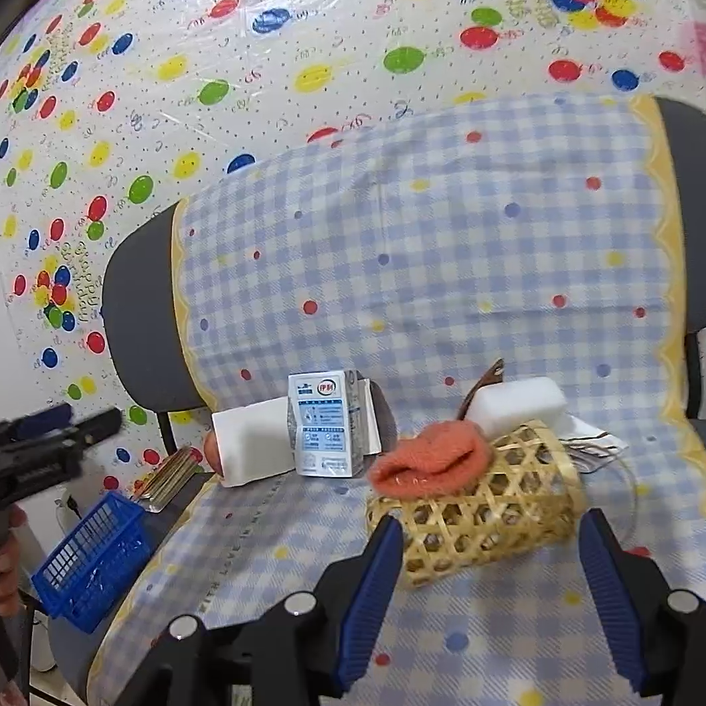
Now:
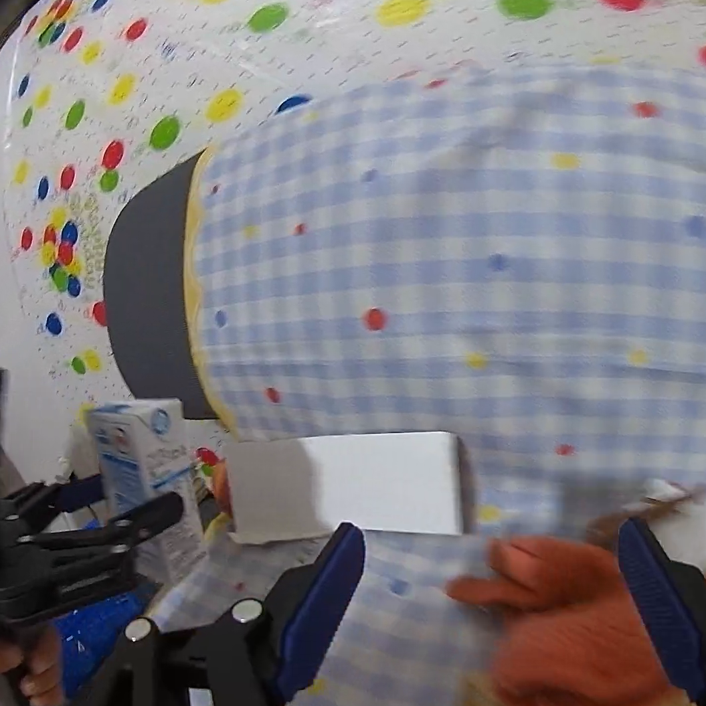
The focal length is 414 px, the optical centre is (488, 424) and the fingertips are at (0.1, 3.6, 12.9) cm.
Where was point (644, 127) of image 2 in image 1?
[474, 150]
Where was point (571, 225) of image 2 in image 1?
[427, 226]
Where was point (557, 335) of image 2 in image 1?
[428, 300]
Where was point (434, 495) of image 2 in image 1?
[360, 427]
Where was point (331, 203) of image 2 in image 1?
[275, 235]
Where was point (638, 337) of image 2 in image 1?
[482, 293]
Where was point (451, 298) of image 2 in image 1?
[357, 287]
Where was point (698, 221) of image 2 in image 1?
[513, 206]
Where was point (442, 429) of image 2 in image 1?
[361, 378]
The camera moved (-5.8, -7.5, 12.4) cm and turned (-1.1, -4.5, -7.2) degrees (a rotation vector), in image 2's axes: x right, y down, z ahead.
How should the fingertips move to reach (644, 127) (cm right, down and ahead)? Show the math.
Match in image 1: (474, 150)
Lens distortion: too large to triangulate
Estimated depth ~ 20.7 cm
Right of the camera ~ 10.3 cm
Down from the camera ~ -19.7 cm
From the fingertips = (right, down, depth) - fingertips = (10.3, -19.7, 20.7) - (0.1, 3.6, 12.9) = (10.2, -23.3, 7.8) cm
Would closing now pinch that exact spot? no
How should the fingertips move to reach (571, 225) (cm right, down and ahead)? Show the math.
Match in image 1: (427, 226)
Lens distortion: too large to triangulate
Estimated depth ~ 23.5 cm
Right of the camera ~ 5.2 cm
Down from the camera ~ -12.5 cm
From the fingertips = (right, down, depth) - fingertips = (5.2, -12.5, 23.5) - (0.1, 3.6, 12.9) = (5.1, -16.1, 10.6) cm
Would closing now pinch that exact spot? no
